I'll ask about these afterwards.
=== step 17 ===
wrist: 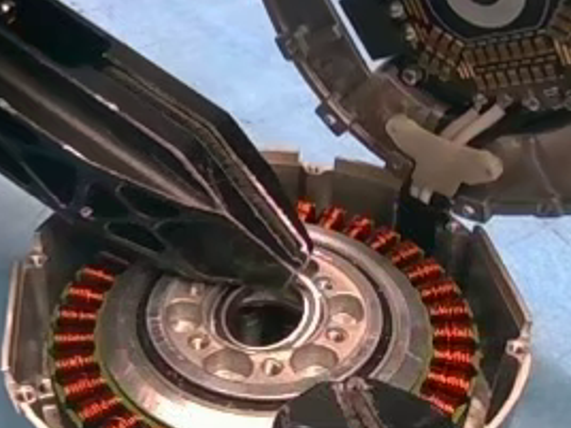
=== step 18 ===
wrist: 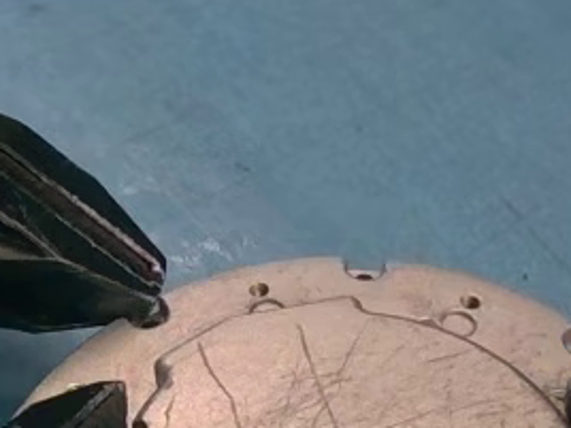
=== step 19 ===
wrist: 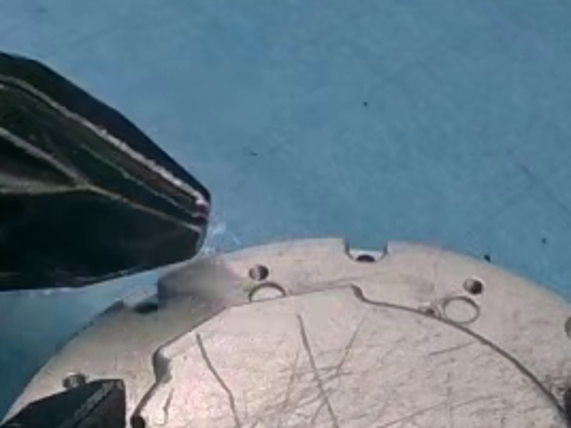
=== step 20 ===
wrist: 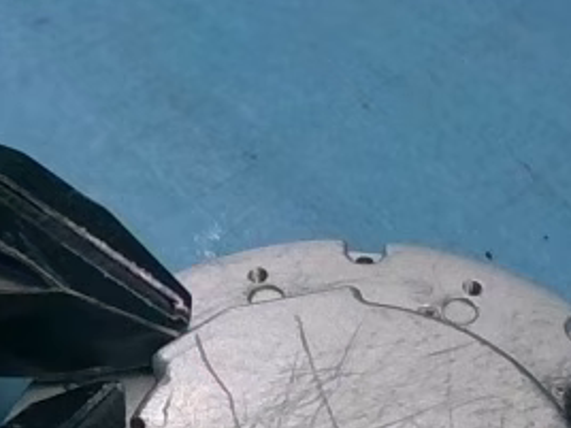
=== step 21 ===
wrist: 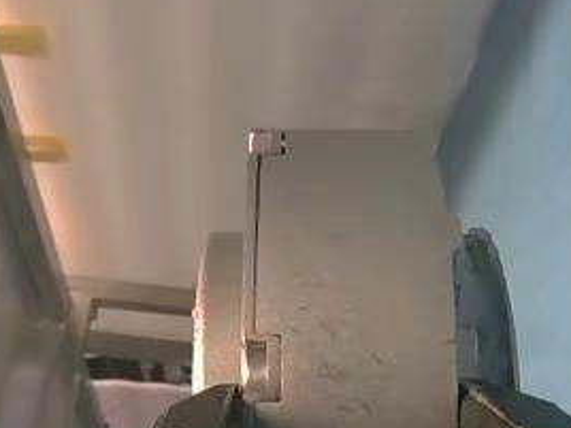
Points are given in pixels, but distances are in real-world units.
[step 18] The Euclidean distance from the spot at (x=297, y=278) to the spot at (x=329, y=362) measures 21 mm.
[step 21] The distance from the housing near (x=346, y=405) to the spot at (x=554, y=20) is 479 mm.
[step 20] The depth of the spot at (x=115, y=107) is 203 mm.
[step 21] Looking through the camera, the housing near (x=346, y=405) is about 93 mm away.
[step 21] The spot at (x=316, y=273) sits 101 mm from the camera.
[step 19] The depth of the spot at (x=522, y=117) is 197 mm.
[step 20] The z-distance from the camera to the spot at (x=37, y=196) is 106 mm.
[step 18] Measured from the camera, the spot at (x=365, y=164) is 205 mm away.
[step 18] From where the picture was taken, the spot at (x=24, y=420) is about 88 mm away.
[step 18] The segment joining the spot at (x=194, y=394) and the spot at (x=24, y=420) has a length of 23 mm.
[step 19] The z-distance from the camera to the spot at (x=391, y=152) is 187 mm.
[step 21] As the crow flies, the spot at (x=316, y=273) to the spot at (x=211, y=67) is 751 mm.
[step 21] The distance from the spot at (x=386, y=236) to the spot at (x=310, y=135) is 21 mm.
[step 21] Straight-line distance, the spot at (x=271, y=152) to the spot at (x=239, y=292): 20 mm.
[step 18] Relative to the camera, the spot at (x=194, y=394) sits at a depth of 103 mm.
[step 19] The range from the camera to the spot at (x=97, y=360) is 109 mm.
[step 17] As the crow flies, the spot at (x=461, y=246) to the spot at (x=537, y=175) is 23 mm.
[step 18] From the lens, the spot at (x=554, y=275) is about 189 mm away.
